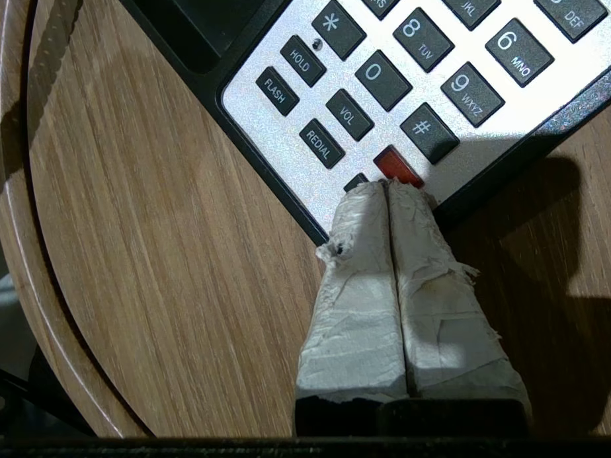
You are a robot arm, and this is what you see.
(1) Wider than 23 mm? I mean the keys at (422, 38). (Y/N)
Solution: N.
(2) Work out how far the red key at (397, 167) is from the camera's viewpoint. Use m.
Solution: Around 0.127 m.
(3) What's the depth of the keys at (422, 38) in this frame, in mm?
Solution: Around 117 mm.
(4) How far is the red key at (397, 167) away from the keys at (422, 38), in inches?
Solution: Around 1.4 in.
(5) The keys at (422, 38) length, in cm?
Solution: Around 1.5 cm.
